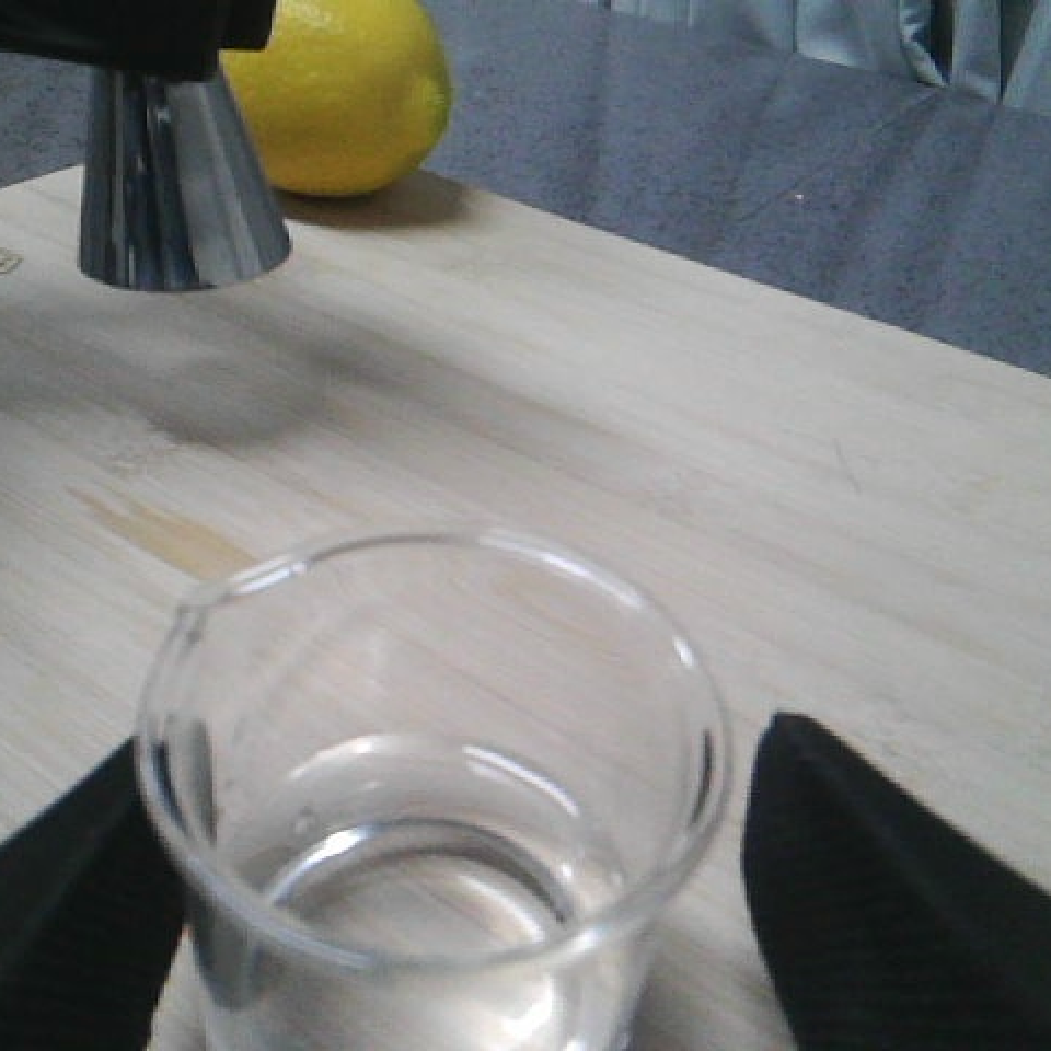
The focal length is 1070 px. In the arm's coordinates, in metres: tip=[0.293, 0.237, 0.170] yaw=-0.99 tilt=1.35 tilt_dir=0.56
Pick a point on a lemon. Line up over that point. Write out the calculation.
Lemon: pixel (344, 93)
Spot straight below the gripper: (482, 958)
Offset right in the picture ~ -0.035 m
Offset up in the picture ~ 0.222 m
Picture right, in the arm's axes = (cos(yaw), sin(yaw)) = (cos(-0.99), sin(-0.99)) = (0.549, -0.836)
Picture up, in the arm's axes = (-sin(yaw), cos(yaw)) = (0.836, 0.549)
Move = offset right * picture right + offset up * picture up = -0.035 * (0.549, -0.836) + 0.222 * (0.836, 0.549) = (0.166, 0.151) m
Target = tip + move = (0.293, 0.237) + (0.166, 0.151) = (0.459, 0.388) m
Length of the move = sqrt(0.166**2 + 0.151**2) = 0.224 m
Lined up before moving (within 0.02 m)? 0.224 >= 0.02, so no
